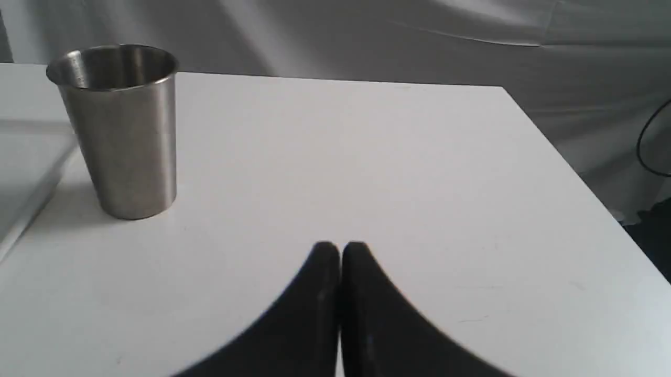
I need to know if the spot at pixel x=308, y=164 is closer than 240 mm to the camera. (yes/no)
No.

Tell me the distance from the viewpoint to the spot at pixel x=624, y=339. Measure in mm.
About 336 mm.

closest to cam between the spot at pixel x=610, y=283 and the cup near x=121, y=130?
The cup near x=121, y=130.

